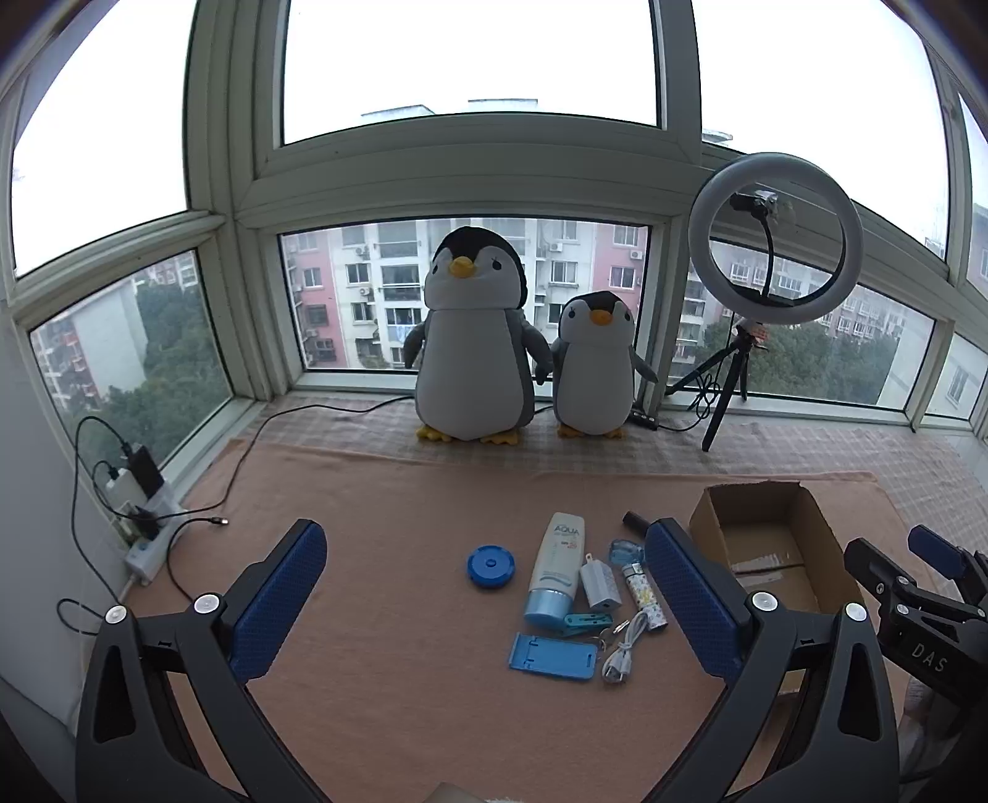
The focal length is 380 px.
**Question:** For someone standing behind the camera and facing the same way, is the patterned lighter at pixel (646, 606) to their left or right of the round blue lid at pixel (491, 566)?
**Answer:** right

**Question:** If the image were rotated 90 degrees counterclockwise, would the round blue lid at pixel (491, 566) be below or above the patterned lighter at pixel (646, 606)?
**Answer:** below

